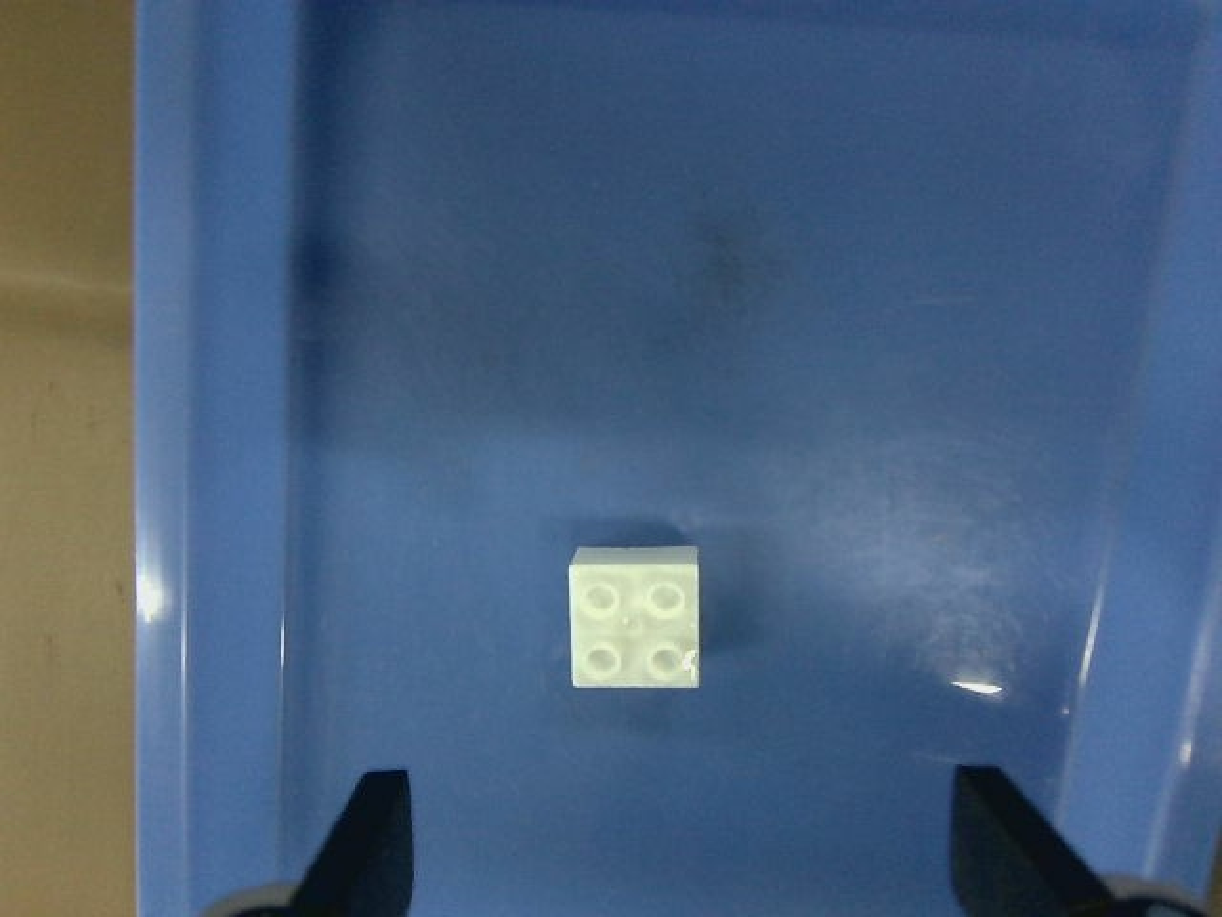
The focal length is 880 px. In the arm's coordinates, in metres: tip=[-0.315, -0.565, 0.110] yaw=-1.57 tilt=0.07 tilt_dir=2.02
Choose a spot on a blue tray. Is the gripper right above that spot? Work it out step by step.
Blue tray: at (825, 295)
Spot straight below the gripper: (679, 620)
Error right in the picture ≈ 0.044 m
Error up in the picture ≈ 0.091 m
Picture right, in the arm's axes = (cos(yaw), sin(yaw)) = (cos(-1.57), sin(-1.57)) = (0.001, -1.000)
Picture up, in the arm's axes = (-sin(yaw), cos(yaw)) = (1.000, 0.001)
Move = error right × picture right + error up × picture up = 0.044 × (0.001, -1.000) + 0.091 × (1.000, 0.001) = (0.091, -0.044) m
Goal = tip + move = (-0.315, -0.565) + (0.091, -0.044) = (-0.224, -0.609) m
Distance to move = √(0.091² + (-0.044)²) = 0.101 m
Lined up (within 0.02 m)? 0.101 ≥ 0.02, so no
